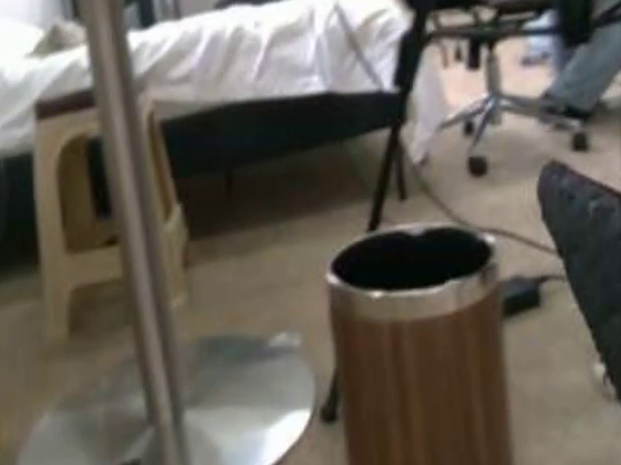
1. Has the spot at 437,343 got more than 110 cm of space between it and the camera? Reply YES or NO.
NO.
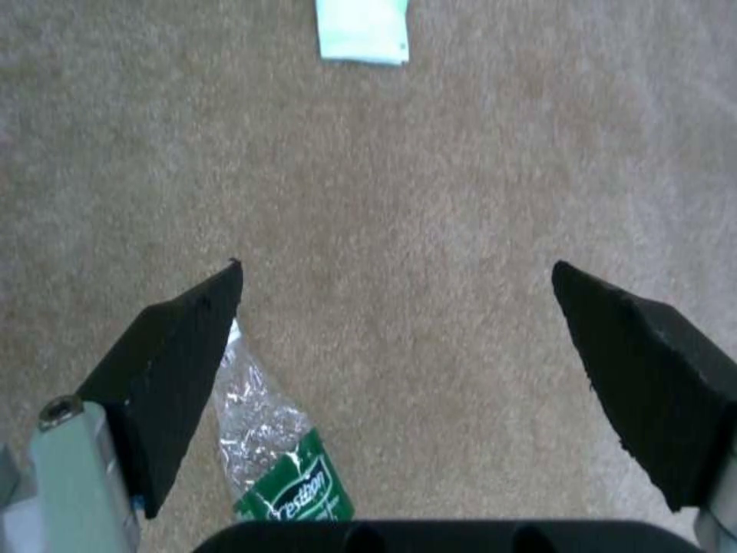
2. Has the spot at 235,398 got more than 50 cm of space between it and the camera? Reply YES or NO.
NO.
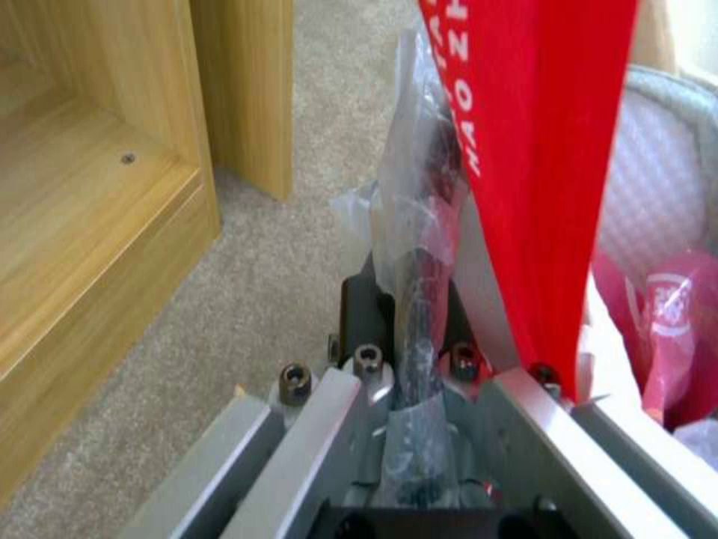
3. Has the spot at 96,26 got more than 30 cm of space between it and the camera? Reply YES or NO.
YES.
